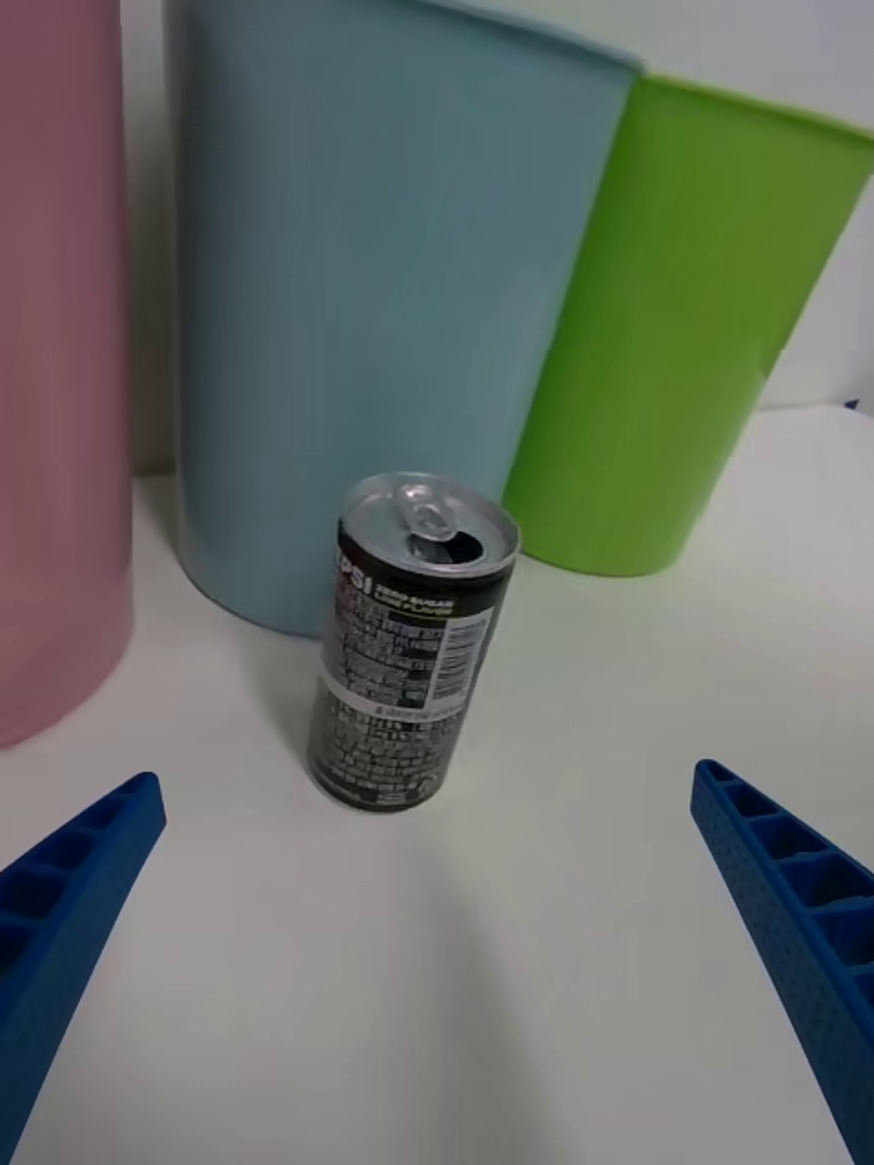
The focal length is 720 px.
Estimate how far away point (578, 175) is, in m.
0.226
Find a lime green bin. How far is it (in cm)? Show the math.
Location: (692, 328)
Endpoints: (603, 576), (761, 103)
Size in pixels = √((761 - 603)² + (576 - 103)²) = 499 px
Physical size ≈ 22.1 cm
Depth = focal length × physical size / size in pixels = 720 × 22.1 / 499 = 31.9 cm
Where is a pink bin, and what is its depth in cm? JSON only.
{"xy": [55, 366], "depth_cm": 18.5}
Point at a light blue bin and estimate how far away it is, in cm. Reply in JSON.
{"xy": [381, 308], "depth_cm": 22.8}
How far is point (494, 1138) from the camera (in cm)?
16.7
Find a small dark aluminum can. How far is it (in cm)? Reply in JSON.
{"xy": [410, 643], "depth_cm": 19.7}
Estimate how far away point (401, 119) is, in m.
0.195
